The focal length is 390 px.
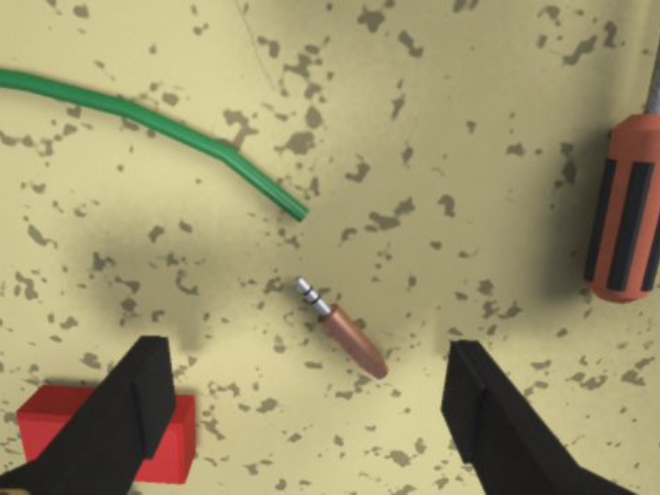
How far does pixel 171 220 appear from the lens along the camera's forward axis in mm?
106

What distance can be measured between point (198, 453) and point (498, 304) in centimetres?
11.1

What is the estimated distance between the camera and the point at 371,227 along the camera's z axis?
109 millimetres

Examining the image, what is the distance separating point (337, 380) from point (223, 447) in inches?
1.89

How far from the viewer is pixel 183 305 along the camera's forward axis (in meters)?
0.12

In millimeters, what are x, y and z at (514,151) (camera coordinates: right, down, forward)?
(48, -25, 104)

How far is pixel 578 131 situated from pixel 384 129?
0.161 ft

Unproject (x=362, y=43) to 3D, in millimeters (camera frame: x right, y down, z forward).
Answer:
(8, -48, 94)

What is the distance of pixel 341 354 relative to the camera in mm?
123

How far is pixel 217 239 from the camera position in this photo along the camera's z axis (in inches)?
4.27

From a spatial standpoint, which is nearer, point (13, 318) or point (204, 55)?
point (204, 55)

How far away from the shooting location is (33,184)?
10.1 centimetres

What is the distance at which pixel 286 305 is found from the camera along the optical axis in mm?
116

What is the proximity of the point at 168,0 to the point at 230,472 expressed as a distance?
0.14 meters

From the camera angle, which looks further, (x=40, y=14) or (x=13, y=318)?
(x=13, y=318)

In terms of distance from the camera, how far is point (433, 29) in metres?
0.09

